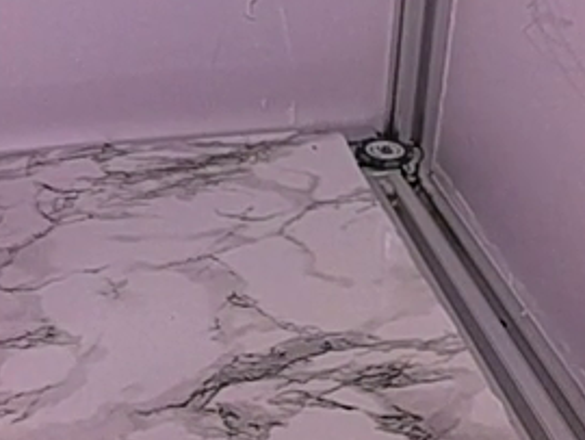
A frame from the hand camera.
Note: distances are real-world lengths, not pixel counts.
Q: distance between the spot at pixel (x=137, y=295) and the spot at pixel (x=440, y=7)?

27.6 cm

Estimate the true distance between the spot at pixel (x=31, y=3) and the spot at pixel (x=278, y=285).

24.8 cm

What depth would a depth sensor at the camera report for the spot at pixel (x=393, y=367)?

31.0 cm

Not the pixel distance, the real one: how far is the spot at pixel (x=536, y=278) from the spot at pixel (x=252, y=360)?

17.7 cm

